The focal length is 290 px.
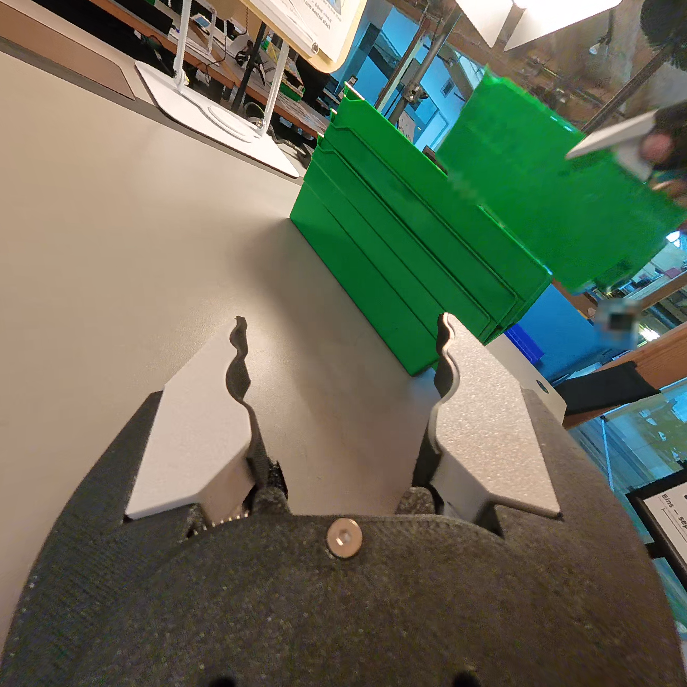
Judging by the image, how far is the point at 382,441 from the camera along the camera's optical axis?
22.3 cm

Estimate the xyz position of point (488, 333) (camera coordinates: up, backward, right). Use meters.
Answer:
(0.009, -0.253, 0.127)

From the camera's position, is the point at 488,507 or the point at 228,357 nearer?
the point at 488,507

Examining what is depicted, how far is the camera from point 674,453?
4.014m

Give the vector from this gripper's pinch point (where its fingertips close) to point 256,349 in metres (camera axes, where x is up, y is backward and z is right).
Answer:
(-0.020, -0.054, -0.063)

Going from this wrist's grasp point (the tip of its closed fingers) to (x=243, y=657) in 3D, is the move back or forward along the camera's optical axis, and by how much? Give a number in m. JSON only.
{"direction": "back", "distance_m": 0.114}

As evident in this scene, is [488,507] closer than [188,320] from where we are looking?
Yes

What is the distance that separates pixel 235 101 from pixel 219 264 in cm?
166.0

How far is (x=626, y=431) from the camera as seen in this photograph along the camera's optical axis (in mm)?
4456

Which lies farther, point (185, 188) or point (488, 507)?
point (185, 188)

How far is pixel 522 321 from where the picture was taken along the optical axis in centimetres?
91.3

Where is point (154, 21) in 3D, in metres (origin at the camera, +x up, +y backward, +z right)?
(1.254, -1.123, -0.735)

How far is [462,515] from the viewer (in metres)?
0.066

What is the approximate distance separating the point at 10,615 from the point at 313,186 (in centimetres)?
37.6

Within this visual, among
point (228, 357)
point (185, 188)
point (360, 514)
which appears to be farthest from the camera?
point (185, 188)

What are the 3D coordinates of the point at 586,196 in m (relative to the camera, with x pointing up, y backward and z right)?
(0.154, -0.303, 0.255)

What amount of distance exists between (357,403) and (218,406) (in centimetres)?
16.3

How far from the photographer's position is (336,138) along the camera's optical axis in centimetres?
30.9

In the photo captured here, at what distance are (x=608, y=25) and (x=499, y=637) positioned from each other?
247.18 inches

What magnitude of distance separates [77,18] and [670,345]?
2.737 meters

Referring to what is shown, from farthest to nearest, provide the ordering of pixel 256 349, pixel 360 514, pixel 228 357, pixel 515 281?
pixel 515 281 > pixel 256 349 > pixel 360 514 > pixel 228 357

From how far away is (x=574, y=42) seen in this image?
411.1 cm

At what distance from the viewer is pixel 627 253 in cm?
29.1

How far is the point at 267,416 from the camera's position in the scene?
0.178m

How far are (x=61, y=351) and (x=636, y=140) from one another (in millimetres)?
482

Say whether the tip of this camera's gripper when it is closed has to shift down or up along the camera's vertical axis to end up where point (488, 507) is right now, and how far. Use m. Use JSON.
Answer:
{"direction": "down", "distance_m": 0.050}

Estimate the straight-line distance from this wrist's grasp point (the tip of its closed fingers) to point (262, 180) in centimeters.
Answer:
35.8
